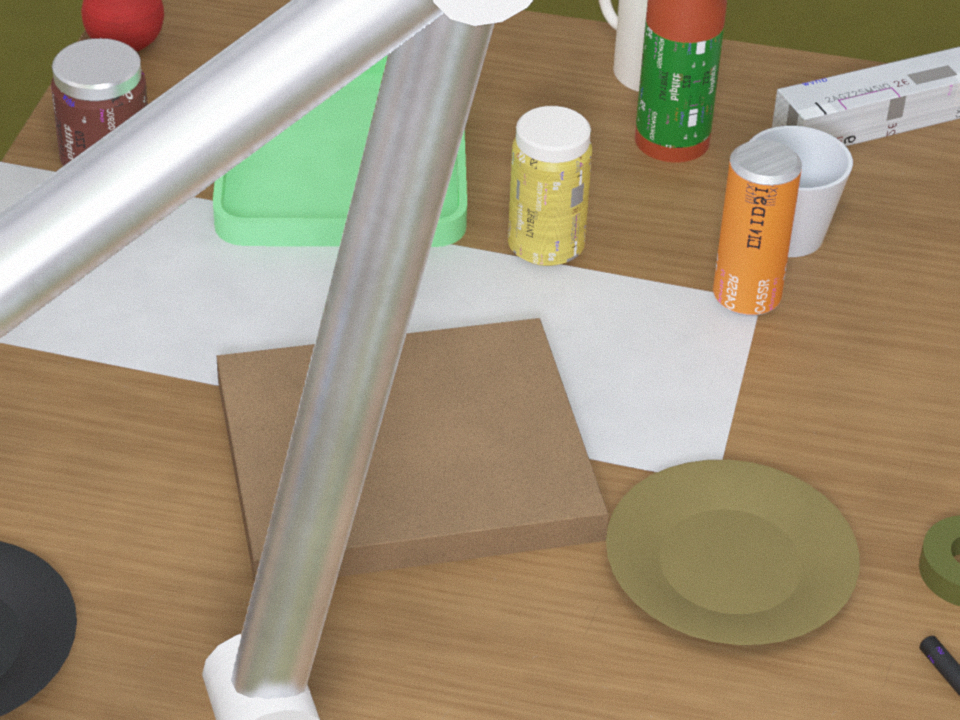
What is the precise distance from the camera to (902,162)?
1.859 metres

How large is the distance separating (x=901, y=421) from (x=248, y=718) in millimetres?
628

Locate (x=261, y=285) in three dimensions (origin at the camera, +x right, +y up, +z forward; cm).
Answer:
(-16.9, 5.7, 171.6)

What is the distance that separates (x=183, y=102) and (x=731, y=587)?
2.290 feet

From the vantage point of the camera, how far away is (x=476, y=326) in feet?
5.397

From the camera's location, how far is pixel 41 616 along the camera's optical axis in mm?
1446

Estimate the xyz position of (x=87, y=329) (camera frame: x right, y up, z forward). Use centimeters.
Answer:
(-29.5, 2.3, 167.2)

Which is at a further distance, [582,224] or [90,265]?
[582,224]

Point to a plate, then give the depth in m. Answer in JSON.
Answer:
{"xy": [732, 552], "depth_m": 1.515}

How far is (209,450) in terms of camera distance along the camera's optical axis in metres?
1.580

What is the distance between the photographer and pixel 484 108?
6.230ft

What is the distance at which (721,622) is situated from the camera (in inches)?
57.44

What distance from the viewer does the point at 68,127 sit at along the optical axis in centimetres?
177.2

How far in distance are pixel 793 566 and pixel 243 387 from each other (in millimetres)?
408

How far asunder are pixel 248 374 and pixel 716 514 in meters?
0.349

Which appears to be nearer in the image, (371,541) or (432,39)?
(432,39)

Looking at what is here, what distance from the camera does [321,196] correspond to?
1796 millimetres

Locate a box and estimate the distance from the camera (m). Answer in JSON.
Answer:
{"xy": [437, 452], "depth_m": 1.545}

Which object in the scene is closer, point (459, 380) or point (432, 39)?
point (432, 39)
